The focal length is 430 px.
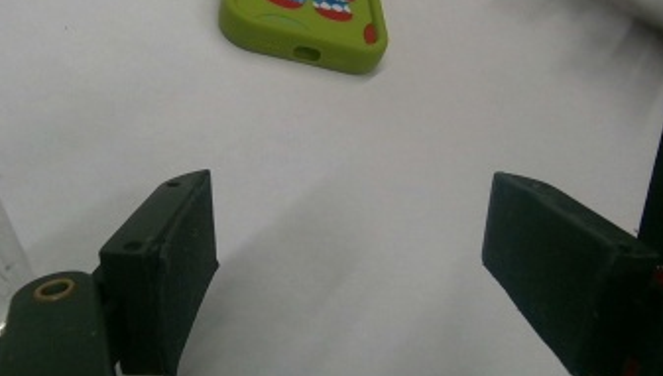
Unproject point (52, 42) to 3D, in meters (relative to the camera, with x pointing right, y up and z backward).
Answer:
(-0.101, 0.053, -0.149)

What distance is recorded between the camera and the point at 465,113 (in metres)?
0.21

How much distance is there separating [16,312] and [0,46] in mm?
128

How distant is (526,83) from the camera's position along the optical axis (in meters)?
0.25

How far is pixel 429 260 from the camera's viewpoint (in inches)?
6.21

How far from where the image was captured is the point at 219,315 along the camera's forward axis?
12.0cm

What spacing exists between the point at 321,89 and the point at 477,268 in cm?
9.6

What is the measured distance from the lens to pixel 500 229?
0.316 feet

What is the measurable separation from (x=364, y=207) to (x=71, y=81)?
113mm

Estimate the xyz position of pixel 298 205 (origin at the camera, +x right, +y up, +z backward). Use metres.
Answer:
(-0.012, -0.006, -0.149)

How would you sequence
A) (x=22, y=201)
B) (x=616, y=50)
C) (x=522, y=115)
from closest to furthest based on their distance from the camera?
1. (x=22, y=201)
2. (x=522, y=115)
3. (x=616, y=50)

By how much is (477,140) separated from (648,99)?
0.533 feet

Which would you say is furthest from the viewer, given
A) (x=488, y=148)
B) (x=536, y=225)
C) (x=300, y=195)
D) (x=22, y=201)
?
(x=488, y=148)

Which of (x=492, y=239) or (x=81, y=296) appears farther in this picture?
(x=492, y=239)

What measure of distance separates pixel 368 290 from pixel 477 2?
219 millimetres

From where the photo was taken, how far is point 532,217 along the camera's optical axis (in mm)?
86

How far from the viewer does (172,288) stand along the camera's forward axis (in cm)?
7.0

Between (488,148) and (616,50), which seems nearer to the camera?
(488,148)

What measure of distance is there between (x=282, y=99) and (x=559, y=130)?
153 millimetres

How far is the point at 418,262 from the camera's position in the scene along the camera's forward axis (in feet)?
0.51

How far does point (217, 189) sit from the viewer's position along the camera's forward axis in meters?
0.14

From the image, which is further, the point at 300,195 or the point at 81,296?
the point at 300,195

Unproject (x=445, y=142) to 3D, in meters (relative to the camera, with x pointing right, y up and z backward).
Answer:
(0.051, 0.020, -0.195)
